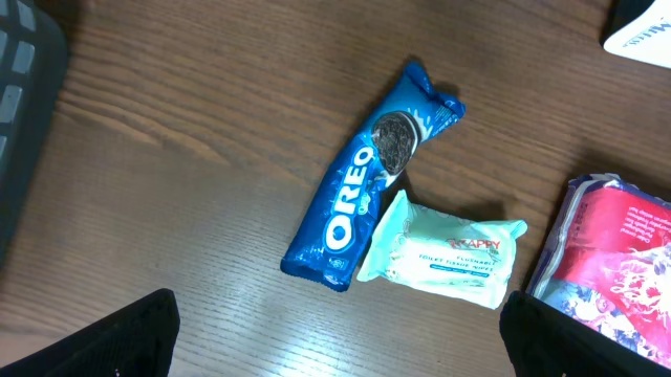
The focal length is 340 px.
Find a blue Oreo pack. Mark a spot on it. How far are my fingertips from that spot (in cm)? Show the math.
Where the fingertips would meet: at (335, 309), depth ~ 9.5 cm
Blue Oreo pack: at (417, 110), depth ~ 26.2 cm
Forward = object depth - fingertip depth = 26.2 - 9.5 = 16.7 cm
Right of the fingertips ~ 6.2 cm
Down from the fingertips ~ -9.5 cm
Straight-line distance = sqrt(forward**2 + right**2 + down**2) = sqrt(16.7**2 + 6.2**2 + (-9.5)**2) = 20.2 cm
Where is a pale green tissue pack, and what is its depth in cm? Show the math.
Position in the image: (438, 252)
Opposite edges: (374, 234), (512, 268)
Apparent span = sqrt((512 - 374)**2 + (268 - 234)**2) = 142 px
Actual span ~ 11.1 cm
Depth = focal length * actual span / apparent span = 340 * 11.1 / 142 = 26.6 cm
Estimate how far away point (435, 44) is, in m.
0.288
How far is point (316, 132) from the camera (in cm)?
29.1
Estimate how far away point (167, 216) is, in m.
0.293
